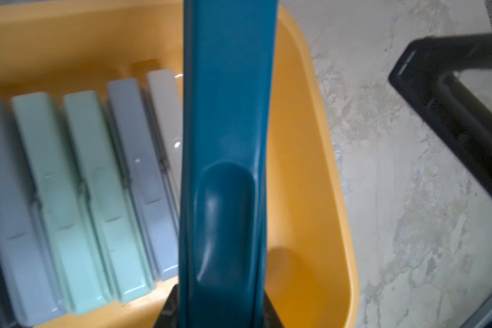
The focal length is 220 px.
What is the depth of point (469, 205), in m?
0.29
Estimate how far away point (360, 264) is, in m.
0.25
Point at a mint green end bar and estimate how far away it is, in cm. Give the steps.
Location: (43, 131)
Opposite edges: (34, 93), (91, 310)
Span in the image = √((91 - 34)² + (310 - 93)²) = 224 px
Physical span ≈ 13.5 cm
Depth = focal length · physical span / span in the image = 220 · 13.5 / 224 = 13.3 cm
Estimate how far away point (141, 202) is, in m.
0.15
